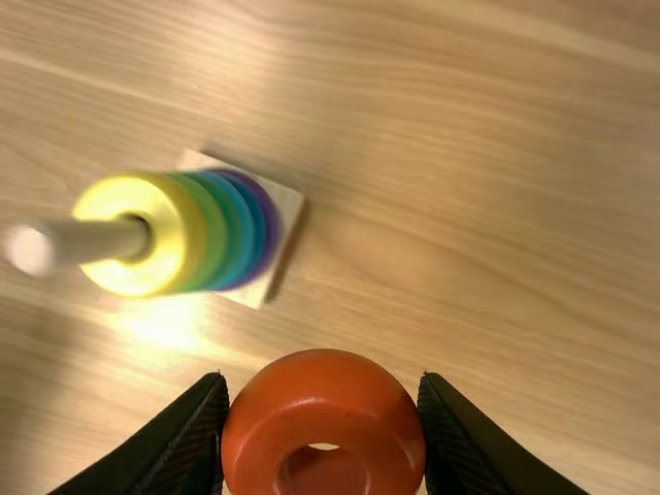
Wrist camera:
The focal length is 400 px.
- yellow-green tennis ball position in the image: Can't see any yellow-green tennis ball
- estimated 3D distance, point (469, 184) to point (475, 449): 9.5 inches
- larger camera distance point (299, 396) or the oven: Not found
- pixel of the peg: (87, 243)
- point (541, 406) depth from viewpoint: 11.3 inches
